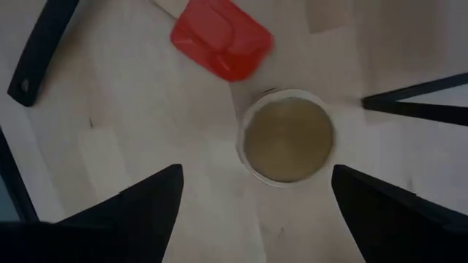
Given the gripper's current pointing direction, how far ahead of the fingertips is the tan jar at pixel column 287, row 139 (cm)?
3.7 centimetres
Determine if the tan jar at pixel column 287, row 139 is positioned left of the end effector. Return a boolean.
False
